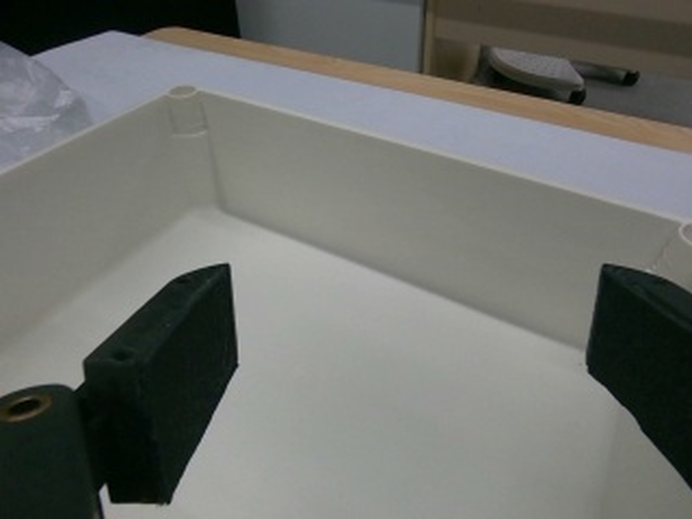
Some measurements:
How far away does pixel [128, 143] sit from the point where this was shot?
26.6 centimetres
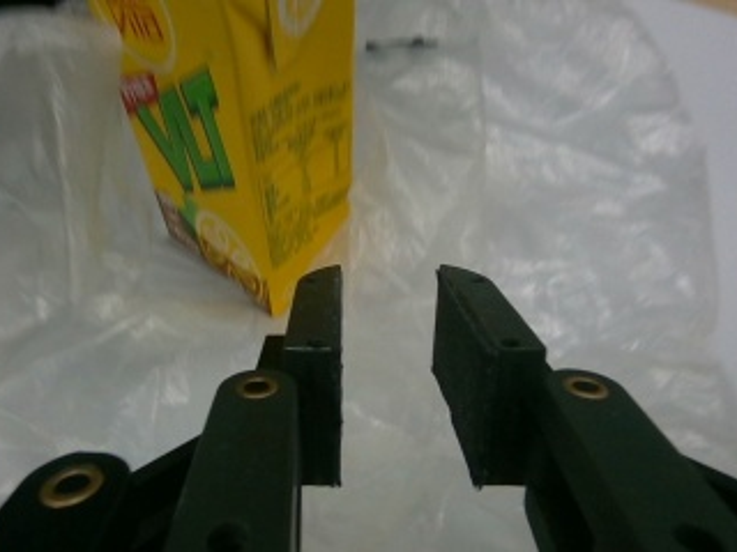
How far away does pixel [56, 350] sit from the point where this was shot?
15.8 centimetres
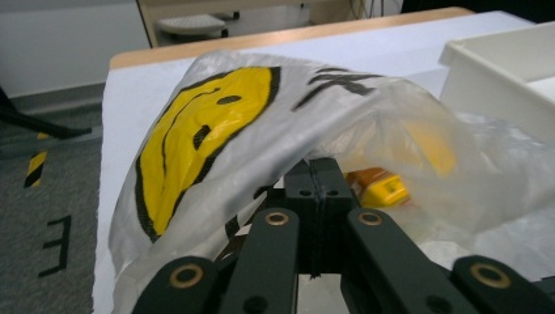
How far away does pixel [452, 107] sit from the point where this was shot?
32.9 centimetres
